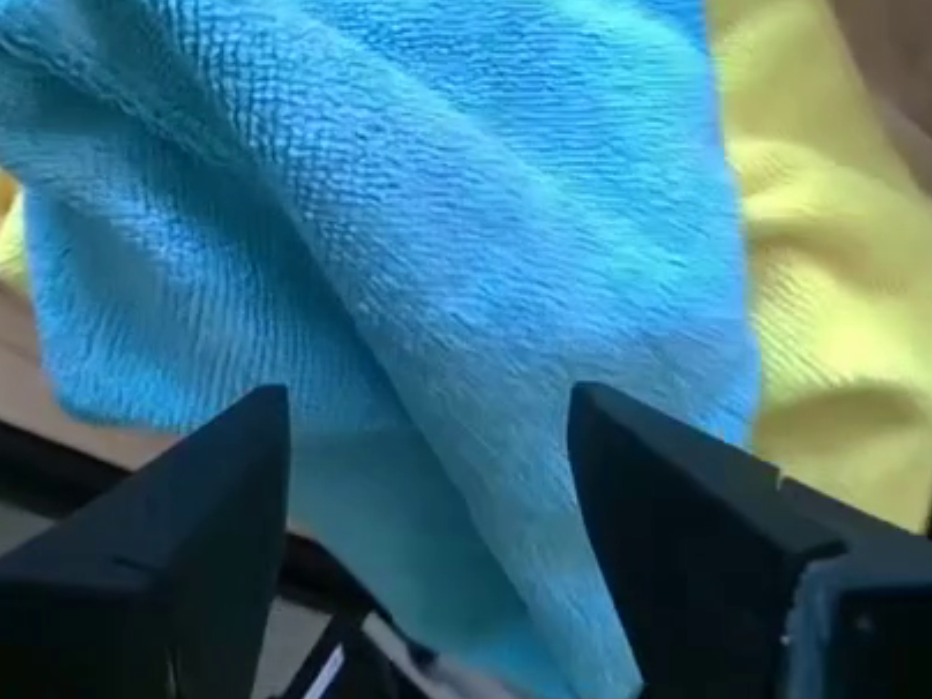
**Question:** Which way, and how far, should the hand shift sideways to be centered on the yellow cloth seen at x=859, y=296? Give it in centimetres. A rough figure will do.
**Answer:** right 10cm

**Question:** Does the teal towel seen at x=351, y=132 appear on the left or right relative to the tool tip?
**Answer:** left

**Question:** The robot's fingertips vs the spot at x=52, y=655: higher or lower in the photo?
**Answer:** higher

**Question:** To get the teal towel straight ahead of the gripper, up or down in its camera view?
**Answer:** up

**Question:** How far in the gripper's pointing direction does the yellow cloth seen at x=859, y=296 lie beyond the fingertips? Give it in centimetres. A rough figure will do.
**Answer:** 6cm

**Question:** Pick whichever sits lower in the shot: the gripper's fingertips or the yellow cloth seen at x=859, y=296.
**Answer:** the gripper's fingertips

